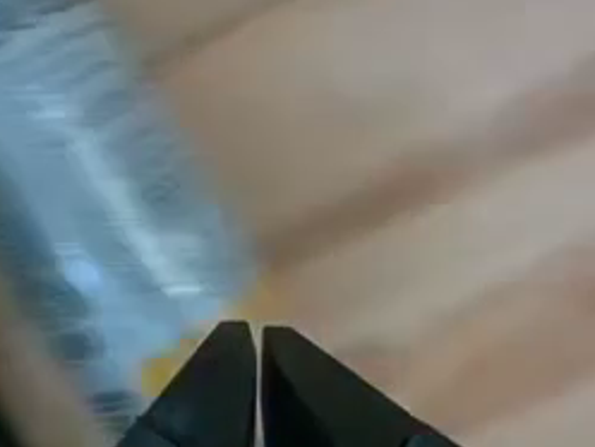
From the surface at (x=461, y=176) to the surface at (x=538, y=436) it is 8.4 centimeters.
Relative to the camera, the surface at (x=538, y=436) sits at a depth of 24.8 centimeters.
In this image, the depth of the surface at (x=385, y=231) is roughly 23.1 centimeters.
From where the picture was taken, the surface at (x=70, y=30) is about 16.7 centimeters away.
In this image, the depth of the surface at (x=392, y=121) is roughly 22.5 centimeters.
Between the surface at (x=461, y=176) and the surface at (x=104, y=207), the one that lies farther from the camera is the surface at (x=461, y=176).
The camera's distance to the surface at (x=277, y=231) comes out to 22.9 centimeters.
